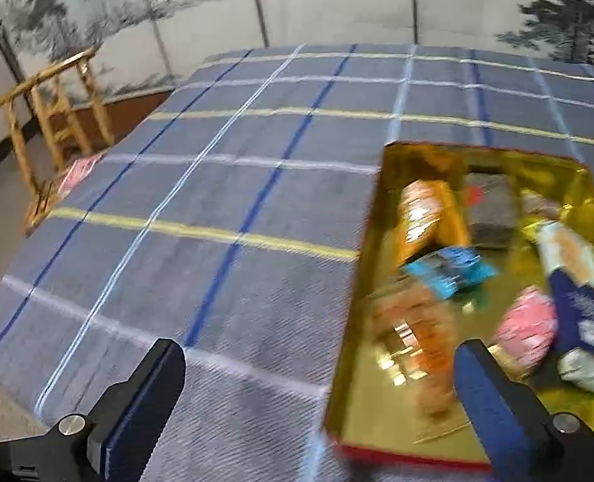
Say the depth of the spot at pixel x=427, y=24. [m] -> Around 0.98 m.
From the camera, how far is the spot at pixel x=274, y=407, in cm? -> Around 22 cm.
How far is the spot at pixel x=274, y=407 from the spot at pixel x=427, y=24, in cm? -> Around 114 cm.
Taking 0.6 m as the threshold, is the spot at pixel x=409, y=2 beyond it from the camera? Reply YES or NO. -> YES.
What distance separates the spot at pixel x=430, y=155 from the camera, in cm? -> Around 30 cm.
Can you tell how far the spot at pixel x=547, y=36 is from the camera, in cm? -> Around 85 cm.
